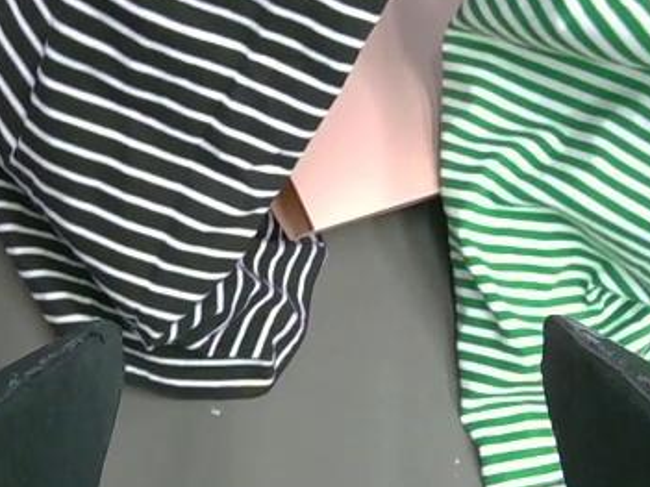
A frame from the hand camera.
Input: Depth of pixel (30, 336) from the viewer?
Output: about 29.3 cm
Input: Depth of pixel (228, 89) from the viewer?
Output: about 23.6 cm
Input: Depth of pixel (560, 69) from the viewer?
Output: about 36.0 cm
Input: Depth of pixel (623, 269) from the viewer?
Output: about 38.5 cm
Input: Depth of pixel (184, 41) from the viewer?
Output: about 22.6 cm
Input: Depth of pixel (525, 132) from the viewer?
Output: about 37.5 cm
